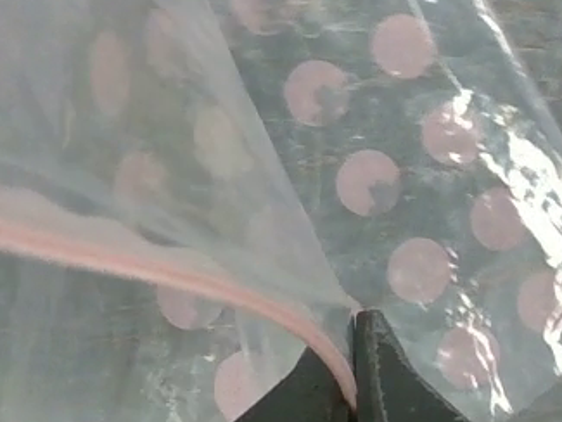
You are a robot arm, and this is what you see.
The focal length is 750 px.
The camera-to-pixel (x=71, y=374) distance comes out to 0.273 meters.
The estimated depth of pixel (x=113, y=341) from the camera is 0.276 meters.
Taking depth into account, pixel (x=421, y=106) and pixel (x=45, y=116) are 0.141 meters apart.
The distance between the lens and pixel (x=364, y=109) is 0.295 meters.
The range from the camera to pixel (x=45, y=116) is 0.280 meters.
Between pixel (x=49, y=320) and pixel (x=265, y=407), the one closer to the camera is pixel (x=265, y=407).
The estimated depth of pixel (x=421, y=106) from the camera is 0.298 meters.
